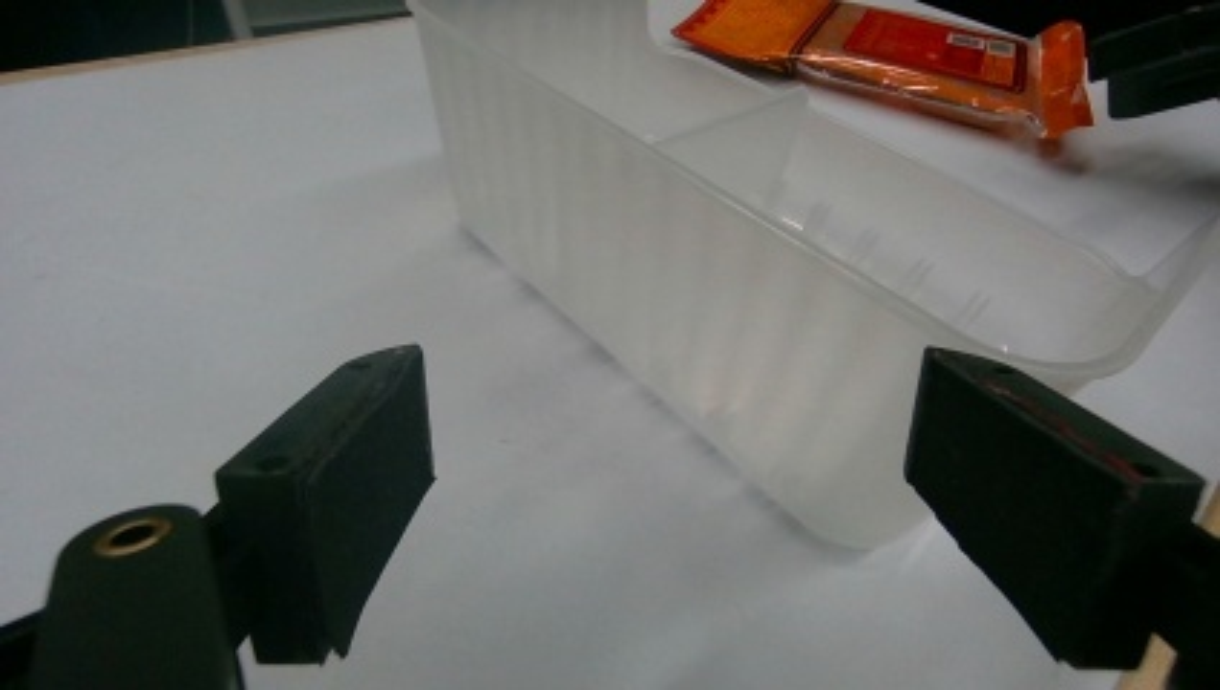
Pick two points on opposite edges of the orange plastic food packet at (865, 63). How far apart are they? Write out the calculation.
Physical size ≈ 23.4 cm
Endpoints: (699, 47), (1082, 84)
Size in pixels = √((1082 − 699)² + (84 − 47)²) = 385 px
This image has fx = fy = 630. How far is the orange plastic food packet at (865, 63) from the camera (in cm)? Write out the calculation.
Depth = focal length × physical size ÷ size in pixels = 630 × 23.4 ÷ 385 = 38.3 cm
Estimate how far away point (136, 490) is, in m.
0.179
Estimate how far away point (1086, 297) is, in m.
0.211
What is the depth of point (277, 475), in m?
0.061
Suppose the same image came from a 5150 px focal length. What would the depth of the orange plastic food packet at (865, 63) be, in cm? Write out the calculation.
Depth = focal length × physical size ÷ size in pixels = 5150 × 23.4 ÷ 385 = 313.0 cm
